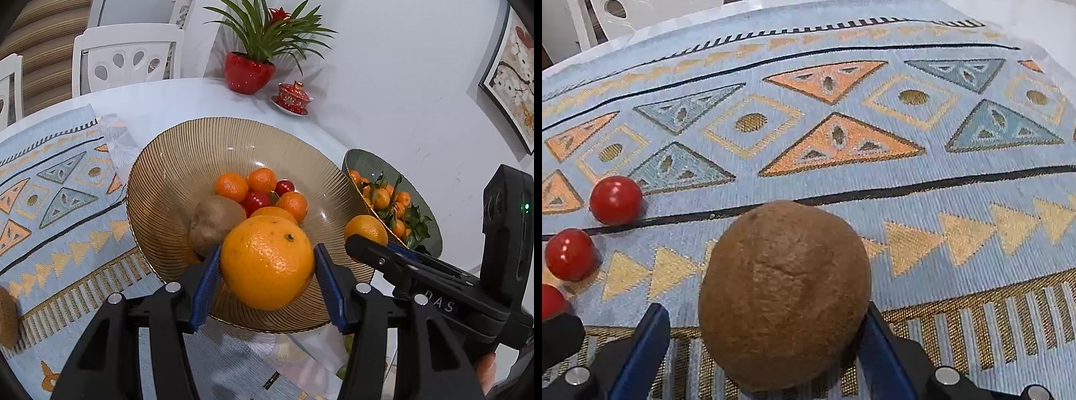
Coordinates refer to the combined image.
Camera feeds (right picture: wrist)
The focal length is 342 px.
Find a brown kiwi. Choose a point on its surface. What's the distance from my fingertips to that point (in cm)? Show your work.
Where the fingertips would meet: pixel (763, 317), depth ~ 12.9 cm
Brown kiwi: pixel (785, 293), depth ~ 9.0 cm
Ahead = object depth - fingertip depth = 9.0 - 12.9 = -3.9 cm
Right of the fingertips ~ 0.6 cm
Down from the fingertips ~ -1.8 cm
Straight-line distance = sqrt(ahead**2 + right**2 + down**2) = sqrt((-3.9)**2 + 0.6**2 + (-1.8)**2) = 4.3 cm
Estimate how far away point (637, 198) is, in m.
0.168
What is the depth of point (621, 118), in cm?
23.8
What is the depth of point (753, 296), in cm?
9.1
